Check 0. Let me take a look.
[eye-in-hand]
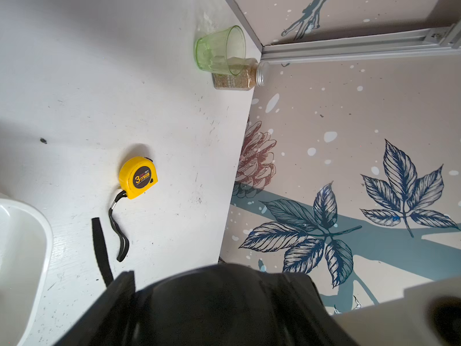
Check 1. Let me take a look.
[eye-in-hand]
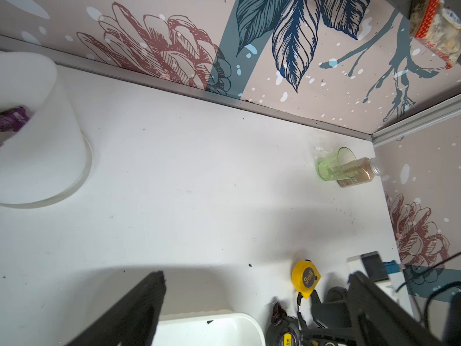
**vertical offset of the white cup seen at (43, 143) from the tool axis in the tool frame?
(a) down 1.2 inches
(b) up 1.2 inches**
(b) up 1.2 inches

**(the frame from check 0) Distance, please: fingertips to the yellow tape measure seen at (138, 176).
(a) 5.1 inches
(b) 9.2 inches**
(b) 9.2 inches

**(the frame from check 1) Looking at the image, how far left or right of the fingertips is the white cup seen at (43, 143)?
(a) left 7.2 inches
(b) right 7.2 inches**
(a) left 7.2 inches

